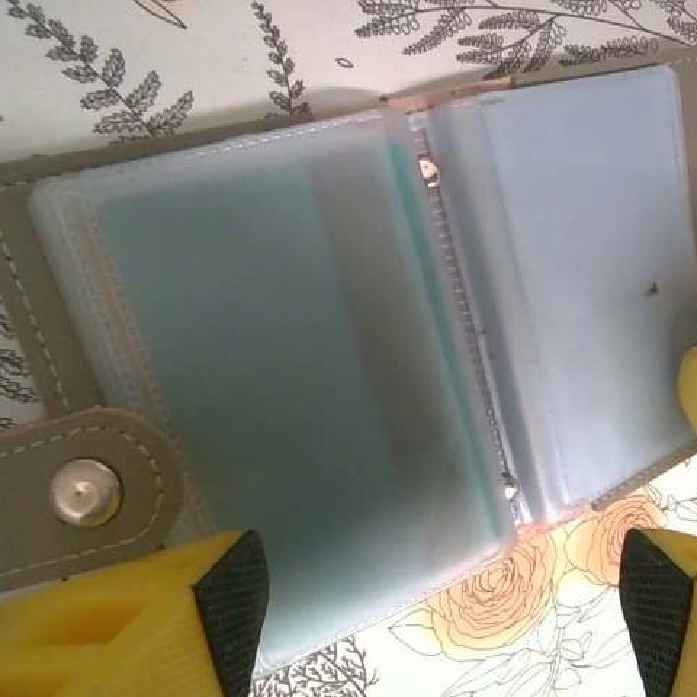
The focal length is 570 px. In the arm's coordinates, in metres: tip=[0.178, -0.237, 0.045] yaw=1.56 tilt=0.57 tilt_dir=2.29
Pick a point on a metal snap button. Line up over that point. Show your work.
Metal snap button: pixel (67, 494)
Spot straight below the gripper: (399, 515)
Offset right in the picture ≈ -0.055 m
Offset up in the picture ≈ 0.014 m
Picture right, in the arm's axes = (cos(yaw), sin(yaw)) = (cos(1.56), sin(1.56)) = (0.011, 1.000)
Picture up, in the arm's axes = (-sin(yaw), cos(yaw)) = (-1.000, 0.011)
Move = offset right × picture right + offset up × picture up = -0.055 × (0.011, 1.000) + 0.014 × (-1.000, 0.011) = (-0.015, -0.055) m
Goal = tip + move = (0.178, -0.237) + (-0.015, -0.055) = (0.163, -0.292) m
Distance to move = √((-0.015)² + (-0.055)²) = 0.057 m
Lined up before moving (within 0.02 m)? 0.057 ≥ 0.02, so no
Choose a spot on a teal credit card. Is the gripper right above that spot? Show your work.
Teal credit card: pixel (253, 365)
Spot straight below the gripper: (399, 515)
Offset right in the picture ≈ -0.026 m
Offset up in the picture ≈ 0.032 m
Picture right, in the arm's axes = (cos(yaw), sin(yaw)) = (cos(1.56), sin(1.56)) = (0.011, 1.000)
Picture up, in the arm's axes = (-sin(yaw), cos(yaw)) = (-1.000, 0.011)
Move = offset right × picture right + offset up × picture up = -0.026 × (0.011, 1.000) + 0.032 × (-1.000, 0.011) = (-0.032, -0.026) m
Goal = tip + move = (0.178, -0.237) + (-0.032, -0.026) = (0.146, -0.263) m
Distance to move = √((-0.032)² + (-0.026)²) = 0.041 m
Lined up (within 0.02 m)? 0.041 ≥ 0.02, so no
